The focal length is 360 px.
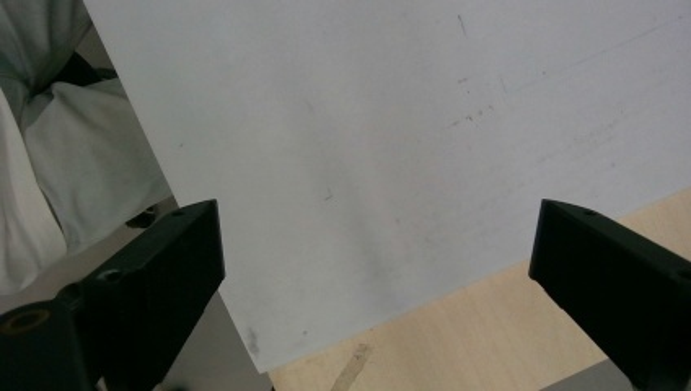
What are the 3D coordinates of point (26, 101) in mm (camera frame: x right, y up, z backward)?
(-339, 100, -376)

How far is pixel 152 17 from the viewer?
0.24m

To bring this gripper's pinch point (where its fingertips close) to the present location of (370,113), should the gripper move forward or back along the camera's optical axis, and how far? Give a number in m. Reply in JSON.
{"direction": "forward", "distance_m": 0.144}

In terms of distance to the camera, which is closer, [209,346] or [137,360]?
[137,360]

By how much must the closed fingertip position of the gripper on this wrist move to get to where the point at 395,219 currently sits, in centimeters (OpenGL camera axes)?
(2.9, -1.1, -15.2)

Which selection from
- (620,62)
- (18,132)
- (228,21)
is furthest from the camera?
(18,132)

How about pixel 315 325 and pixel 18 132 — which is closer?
pixel 315 325

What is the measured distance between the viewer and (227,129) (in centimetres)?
25.1

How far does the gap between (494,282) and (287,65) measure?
23.7 cm

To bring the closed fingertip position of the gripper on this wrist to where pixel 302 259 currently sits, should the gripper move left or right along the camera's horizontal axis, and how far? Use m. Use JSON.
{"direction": "left", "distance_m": 0.040}

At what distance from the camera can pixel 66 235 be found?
0.38 meters

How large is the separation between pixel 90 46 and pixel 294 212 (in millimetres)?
782

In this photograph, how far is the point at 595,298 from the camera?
0.08m

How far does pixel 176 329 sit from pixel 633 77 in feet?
1.12

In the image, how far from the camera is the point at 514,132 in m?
0.27

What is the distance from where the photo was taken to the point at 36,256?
1.248ft

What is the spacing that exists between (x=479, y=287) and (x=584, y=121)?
0.15m

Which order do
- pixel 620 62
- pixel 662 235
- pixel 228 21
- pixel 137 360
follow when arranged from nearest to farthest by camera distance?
pixel 137 360
pixel 228 21
pixel 620 62
pixel 662 235

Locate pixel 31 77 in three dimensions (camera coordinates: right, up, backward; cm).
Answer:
(-35.9, 13.5, -40.4)

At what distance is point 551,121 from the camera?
26.7 cm

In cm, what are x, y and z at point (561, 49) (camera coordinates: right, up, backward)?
(16.2, 10.9, -26.3)

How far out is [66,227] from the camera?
37.4 cm

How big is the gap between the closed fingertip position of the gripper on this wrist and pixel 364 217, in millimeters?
151

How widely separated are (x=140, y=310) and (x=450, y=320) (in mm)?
275

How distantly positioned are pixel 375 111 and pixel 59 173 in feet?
1.05

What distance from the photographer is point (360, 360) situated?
0.957 ft

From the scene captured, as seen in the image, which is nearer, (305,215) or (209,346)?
(305,215)
